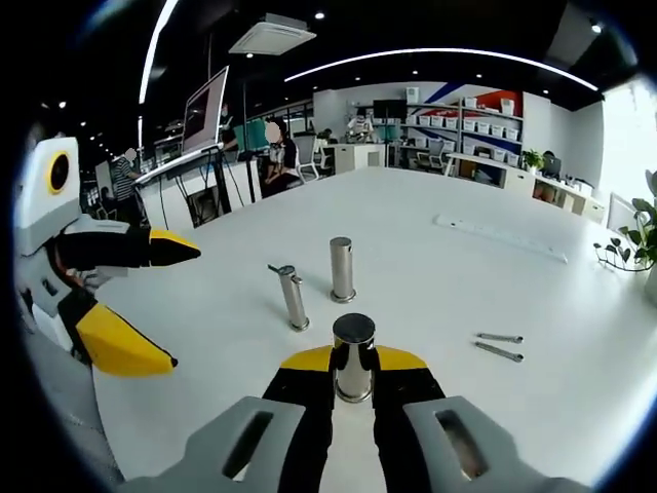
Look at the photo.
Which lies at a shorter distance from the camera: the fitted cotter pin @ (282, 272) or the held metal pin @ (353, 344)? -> The held metal pin
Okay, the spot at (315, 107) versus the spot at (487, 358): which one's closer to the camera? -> The spot at (487, 358)
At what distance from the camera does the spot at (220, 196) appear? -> About 711mm
